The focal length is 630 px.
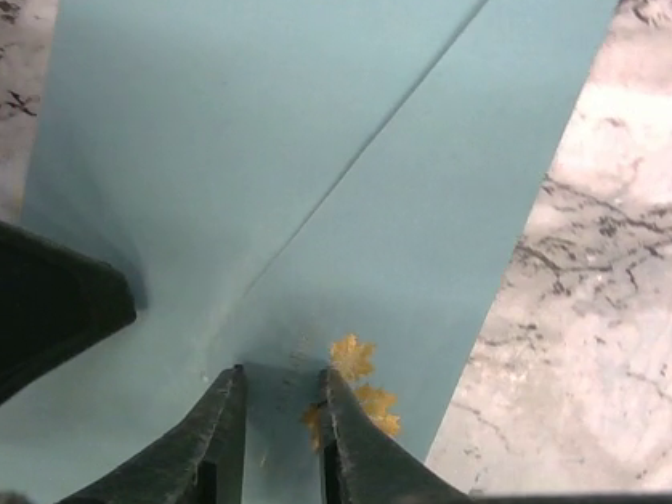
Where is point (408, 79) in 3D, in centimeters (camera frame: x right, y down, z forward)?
(1.5, -3.6, 13.8)

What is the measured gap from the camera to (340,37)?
13.7 cm

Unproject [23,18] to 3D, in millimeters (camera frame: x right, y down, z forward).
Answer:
(-68, -51, 138)

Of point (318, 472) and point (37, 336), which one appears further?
point (318, 472)

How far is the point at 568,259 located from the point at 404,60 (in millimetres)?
58

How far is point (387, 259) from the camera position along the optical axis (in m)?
0.144

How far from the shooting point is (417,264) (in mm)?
144

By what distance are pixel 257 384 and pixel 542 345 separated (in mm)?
69

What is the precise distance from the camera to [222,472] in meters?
0.085

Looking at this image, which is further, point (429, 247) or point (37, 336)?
point (429, 247)

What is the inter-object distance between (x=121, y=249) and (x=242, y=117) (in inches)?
1.64

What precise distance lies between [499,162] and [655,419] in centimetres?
7.4

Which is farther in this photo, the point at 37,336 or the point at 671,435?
the point at 671,435

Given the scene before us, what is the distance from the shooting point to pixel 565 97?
0.454 feet

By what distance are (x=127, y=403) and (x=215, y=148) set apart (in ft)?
0.217

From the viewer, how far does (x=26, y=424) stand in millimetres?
154

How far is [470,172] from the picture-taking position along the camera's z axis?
0.141 meters

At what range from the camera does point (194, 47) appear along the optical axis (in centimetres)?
13.8

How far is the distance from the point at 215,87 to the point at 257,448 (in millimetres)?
86

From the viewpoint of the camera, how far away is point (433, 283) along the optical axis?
0.145m

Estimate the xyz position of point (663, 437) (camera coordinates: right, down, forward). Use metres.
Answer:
(0.080, 0.045, 0.153)
